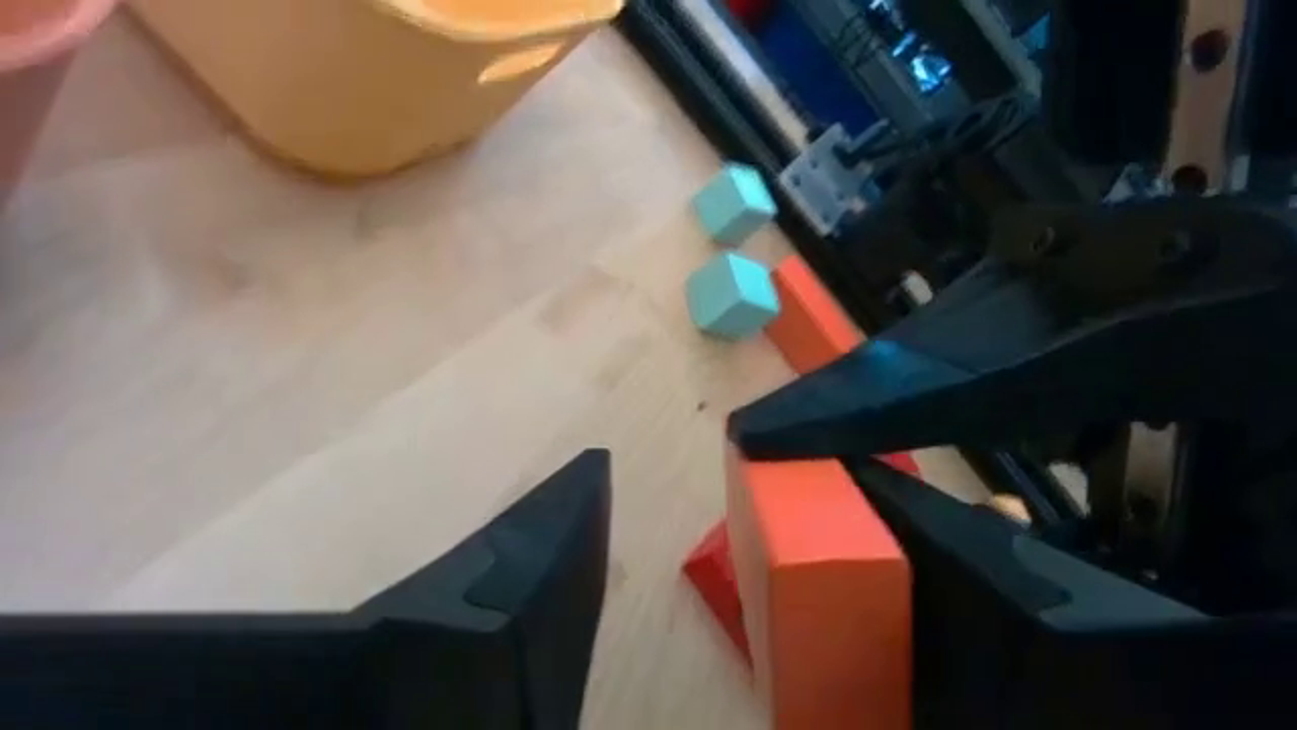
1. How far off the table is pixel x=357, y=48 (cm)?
6.2 cm
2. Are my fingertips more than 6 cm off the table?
yes
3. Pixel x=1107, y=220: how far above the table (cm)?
16.9 cm
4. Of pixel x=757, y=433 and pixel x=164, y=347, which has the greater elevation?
pixel x=757, y=433
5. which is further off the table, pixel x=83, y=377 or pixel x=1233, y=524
pixel x=1233, y=524
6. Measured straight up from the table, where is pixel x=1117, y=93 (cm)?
18.0 cm
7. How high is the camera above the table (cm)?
17.7 cm
